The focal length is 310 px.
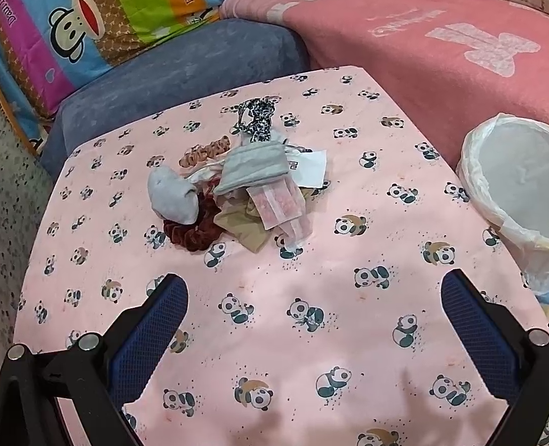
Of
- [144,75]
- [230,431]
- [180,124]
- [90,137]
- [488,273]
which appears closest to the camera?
[230,431]

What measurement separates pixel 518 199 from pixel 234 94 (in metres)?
0.569

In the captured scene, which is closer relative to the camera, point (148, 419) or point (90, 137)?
point (148, 419)

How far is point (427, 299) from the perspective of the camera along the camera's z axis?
262mm

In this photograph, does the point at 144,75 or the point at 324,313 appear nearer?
the point at 324,313

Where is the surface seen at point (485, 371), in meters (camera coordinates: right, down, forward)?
(0.060, 0.048, 0.070)

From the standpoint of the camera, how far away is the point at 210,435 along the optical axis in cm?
22.9

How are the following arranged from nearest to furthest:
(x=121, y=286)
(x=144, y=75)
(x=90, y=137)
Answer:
(x=121, y=286) → (x=90, y=137) → (x=144, y=75)

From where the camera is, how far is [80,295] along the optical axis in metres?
0.347

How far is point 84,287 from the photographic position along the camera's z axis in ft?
1.161

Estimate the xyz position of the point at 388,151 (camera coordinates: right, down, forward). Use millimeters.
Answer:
(150, -94, 385)

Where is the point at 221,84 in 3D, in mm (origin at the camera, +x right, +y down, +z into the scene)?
(-143, -345, 723)

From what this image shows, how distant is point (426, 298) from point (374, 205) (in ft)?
0.404

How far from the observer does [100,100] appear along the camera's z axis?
2.255 ft

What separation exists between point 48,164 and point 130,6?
0.562 m

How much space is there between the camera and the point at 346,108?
458mm

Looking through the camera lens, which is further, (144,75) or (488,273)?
(144,75)

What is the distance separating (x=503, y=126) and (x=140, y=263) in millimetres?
544

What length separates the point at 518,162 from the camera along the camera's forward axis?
15.57 inches

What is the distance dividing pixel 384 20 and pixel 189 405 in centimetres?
77.7

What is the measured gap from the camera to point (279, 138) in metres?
0.376

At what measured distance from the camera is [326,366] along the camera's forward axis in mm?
250
